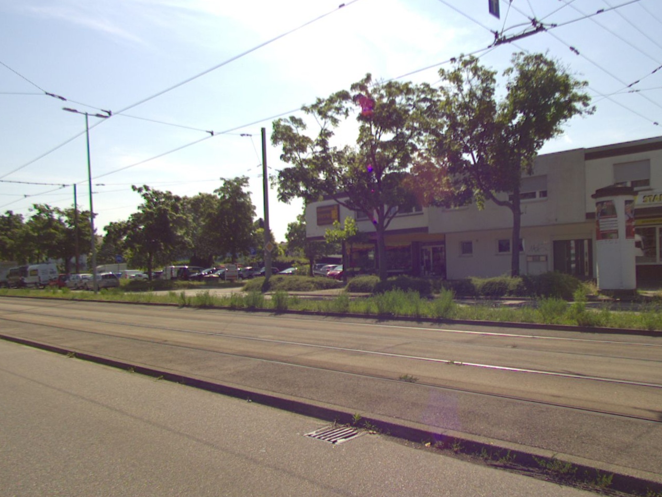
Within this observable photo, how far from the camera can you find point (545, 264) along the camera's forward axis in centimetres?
2985

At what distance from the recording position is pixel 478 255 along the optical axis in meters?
33.1

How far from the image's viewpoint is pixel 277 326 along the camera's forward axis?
13.9m

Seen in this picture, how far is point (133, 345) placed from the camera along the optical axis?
36.7 feet

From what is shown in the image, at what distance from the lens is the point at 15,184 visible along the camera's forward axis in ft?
80.7

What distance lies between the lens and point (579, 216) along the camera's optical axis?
87.2ft

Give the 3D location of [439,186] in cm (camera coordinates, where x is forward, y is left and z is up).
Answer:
(2980, -629, 349)

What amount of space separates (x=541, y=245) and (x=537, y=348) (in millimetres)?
23317

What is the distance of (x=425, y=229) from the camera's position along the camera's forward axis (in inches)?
1336

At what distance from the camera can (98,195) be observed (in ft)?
108

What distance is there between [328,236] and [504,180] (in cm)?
2004

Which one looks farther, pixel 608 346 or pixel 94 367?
pixel 94 367

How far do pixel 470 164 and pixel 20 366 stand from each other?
1780 cm

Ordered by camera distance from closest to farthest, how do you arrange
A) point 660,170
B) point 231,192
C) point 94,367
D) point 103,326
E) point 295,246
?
1. point 94,367
2. point 103,326
3. point 660,170
4. point 231,192
5. point 295,246

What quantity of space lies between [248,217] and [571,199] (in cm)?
3004

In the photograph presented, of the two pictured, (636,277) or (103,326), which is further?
(636,277)

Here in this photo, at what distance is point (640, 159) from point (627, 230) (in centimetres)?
777

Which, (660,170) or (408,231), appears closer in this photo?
(660,170)

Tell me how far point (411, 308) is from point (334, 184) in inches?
620

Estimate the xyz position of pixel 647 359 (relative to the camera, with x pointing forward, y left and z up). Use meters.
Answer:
(7.31, -4.68, -1.58)

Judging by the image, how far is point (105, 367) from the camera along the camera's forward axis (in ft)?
30.3

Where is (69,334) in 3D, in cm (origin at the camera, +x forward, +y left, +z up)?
(1413, 677, -219)

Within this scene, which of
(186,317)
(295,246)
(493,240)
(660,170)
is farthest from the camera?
(295,246)
